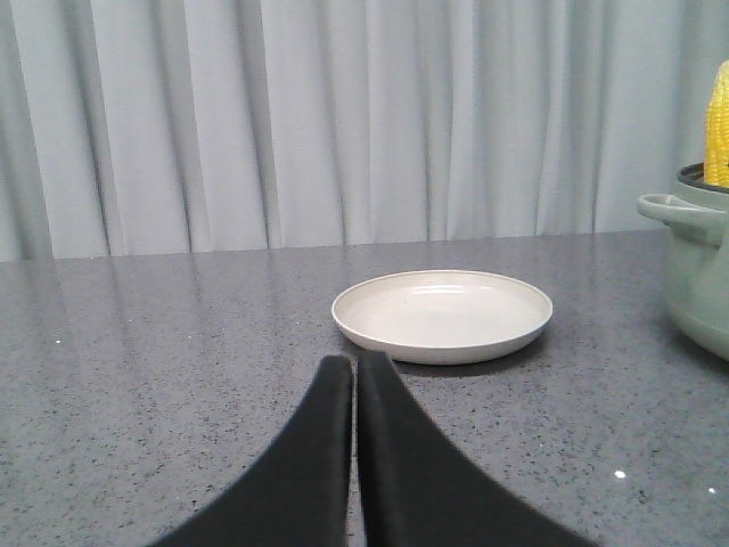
Question: Ranking the point at (270, 321) and the point at (620, 127) by distance from the camera, which comes out farther?
Answer: the point at (620, 127)

Question: Assess if the point at (567, 326) is at a larger distance from the camera than the point at (122, 207). Answer yes or no.
Answer: no

Question: the point at (578, 464) vs the point at (301, 410), which is further away
Answer: the point at (578, 464)

